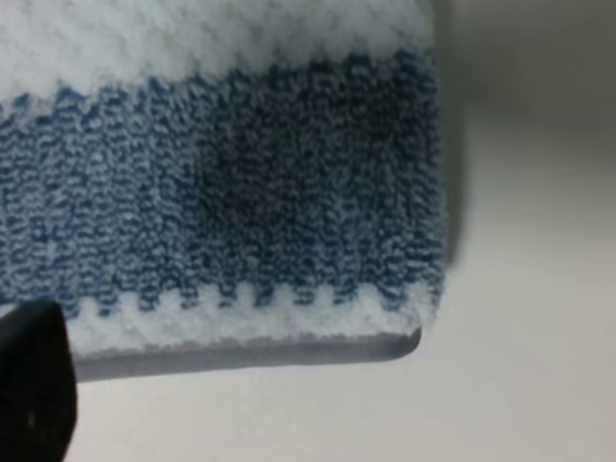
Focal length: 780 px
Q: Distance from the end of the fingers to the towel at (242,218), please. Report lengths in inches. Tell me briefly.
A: The towel at (242,218) is located 1.8 in from the end effector's fingertips.
